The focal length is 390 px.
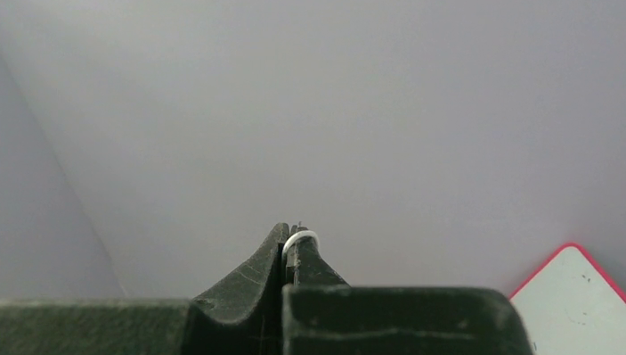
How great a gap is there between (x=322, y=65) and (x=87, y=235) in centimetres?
73.6

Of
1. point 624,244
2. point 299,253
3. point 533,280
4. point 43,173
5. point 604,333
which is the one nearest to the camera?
point 299,253

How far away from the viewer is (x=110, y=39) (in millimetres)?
689

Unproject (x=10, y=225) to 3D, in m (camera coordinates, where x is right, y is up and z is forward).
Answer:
(-0.618, -0.097, 0.768)

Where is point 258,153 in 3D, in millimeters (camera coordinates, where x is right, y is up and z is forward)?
(-98, 42, 696)

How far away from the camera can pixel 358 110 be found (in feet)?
1.977

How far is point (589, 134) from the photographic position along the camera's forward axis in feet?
1.682

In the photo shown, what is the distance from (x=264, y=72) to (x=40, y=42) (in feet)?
1.569

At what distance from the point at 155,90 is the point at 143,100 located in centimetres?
3.8

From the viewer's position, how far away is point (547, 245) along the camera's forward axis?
598mm

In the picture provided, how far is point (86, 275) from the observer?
925 millimetres

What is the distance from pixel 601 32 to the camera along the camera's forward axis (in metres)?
0.463

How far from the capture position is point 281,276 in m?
0.094

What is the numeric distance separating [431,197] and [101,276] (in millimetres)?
836

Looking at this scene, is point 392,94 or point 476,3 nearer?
point 476,3

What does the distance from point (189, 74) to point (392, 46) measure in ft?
1.144

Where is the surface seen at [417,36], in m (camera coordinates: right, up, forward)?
(0.141, 0.192, 0.530)

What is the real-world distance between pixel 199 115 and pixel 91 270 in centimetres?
54.1

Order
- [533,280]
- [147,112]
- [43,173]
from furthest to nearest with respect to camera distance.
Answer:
1. [43,173]
2. [147,112]
3. [533,280]

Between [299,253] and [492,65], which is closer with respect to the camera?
[299,253]

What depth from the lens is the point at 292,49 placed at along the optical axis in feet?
1.944

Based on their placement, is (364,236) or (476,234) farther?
(364,236)

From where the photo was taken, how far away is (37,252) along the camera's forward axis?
816 millimetres
